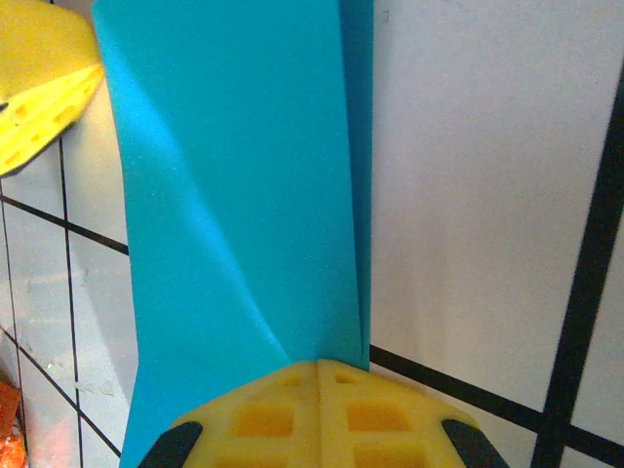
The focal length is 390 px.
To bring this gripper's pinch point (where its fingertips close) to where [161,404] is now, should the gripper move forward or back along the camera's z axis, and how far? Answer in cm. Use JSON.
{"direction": "forward", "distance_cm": 2.8}

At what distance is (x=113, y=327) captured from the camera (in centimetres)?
13.7

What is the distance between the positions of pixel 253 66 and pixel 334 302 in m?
0.047

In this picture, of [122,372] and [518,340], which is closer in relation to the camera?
[518,340]

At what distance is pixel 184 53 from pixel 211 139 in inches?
0.77

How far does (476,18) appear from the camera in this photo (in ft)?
0.172

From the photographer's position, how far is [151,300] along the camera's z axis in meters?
0.112

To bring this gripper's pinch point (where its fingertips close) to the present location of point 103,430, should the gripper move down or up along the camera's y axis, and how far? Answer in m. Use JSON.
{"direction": "down", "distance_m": 0.045}

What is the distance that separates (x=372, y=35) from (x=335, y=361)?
0.203ft

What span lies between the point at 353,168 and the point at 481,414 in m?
0.045

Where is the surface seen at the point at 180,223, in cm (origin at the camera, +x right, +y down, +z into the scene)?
(-3.3, -0.4, 9.6)

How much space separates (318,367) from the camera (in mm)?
83

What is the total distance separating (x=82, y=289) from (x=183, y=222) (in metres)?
0.082

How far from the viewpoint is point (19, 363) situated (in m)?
0.221

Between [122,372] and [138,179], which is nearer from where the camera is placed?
[138,179]

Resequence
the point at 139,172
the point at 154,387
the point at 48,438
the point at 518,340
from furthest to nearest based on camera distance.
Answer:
the point at 48,438 → the point at 154,387 → the point at 139,172 → the point at 518,340

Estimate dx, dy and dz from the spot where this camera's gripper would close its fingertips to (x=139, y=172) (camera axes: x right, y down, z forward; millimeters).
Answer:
(-48, -52, 9)

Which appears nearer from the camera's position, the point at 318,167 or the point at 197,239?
the point at 318,167

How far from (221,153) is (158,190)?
27 millimetres

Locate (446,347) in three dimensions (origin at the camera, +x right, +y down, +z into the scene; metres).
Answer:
(0.022, 0.018, 0.062)

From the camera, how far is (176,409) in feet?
0.374

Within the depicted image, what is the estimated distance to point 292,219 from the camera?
74 millimetres

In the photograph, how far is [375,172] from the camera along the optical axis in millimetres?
65

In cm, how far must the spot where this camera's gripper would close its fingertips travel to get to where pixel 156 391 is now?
6.1

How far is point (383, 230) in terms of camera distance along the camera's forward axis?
0.066 metres

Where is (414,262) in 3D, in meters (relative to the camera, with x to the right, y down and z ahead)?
(0.017, 0.004, 0.063)

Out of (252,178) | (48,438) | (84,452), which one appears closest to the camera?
(252,178)
